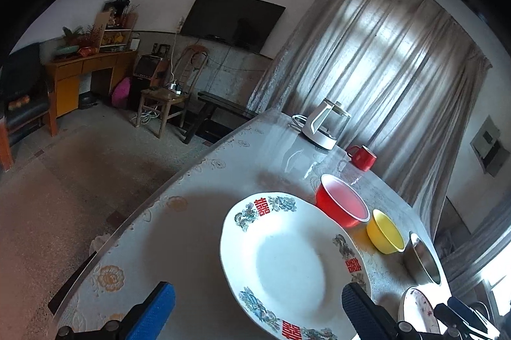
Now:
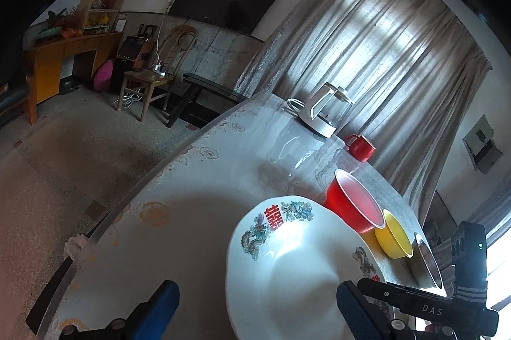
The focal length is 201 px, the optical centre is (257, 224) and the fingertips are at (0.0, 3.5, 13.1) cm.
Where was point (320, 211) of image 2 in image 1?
[303, 205]
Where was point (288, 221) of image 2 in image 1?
[274, 210]
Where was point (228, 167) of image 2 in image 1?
[234, 175]
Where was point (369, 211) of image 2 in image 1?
[355, 208]
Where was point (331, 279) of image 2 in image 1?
[311, 258]
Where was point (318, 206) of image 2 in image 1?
[303, 202]
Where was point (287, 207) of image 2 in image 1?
[273, 200]
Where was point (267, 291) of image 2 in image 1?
[253, 257]
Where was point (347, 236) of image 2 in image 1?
[327, 225]
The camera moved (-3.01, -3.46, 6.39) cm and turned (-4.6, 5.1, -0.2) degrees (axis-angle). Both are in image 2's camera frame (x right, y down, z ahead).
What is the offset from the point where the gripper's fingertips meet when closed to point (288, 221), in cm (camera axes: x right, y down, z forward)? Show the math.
Match in image 1: (274, 210)
Lens distortion: small
Without the rotation = (274, 210) rotated by (4.6, -5.1, 0.2) degrees = (256, 194)
Shift in x = 256 − 288 = -32 px
Pixels from centre = 256 − 257 = -1 px
Depth = (focal length × move right − pixels from centre × move ahead) / shift = (201 × (-3.01) − (-1) × 6.39) / (-32) = (-605.01 − (-6.39)) / (-32) = -598.62 / (-32) = 18.7 cm
Right of the camera = (x − centre x) × depth / focal length = (288 − 257) × 18.7 / 201 = 2.9 cm
Down from the camera = (y − centre y) × depth / focal length = (221 − 224) × 18.7 / 201 = -0.3 cm
Offset = (right, down, depth) − fingertips = (2.9, -0.3, 18.7) − (0.0, 3.5, 13.1) = (2.9, -3.8, 5.6) cm
Between the fingers? no
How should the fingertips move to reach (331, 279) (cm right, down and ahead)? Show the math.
Match in image 1: (311, 258)
Lens distortion: too large to triangulate
Depth by eye ≈ 19.9 cm
Right of the camera ≈ 7.9 cm
Down from the camera ≈ 5.9 cm
Offset = (right, down, depth) − fingertips = (7.9, 5.9, 19.9) − (0.0, 3.5, 13.1) = (7.9, 2.4, 6.8) cm
Between the fingers? no
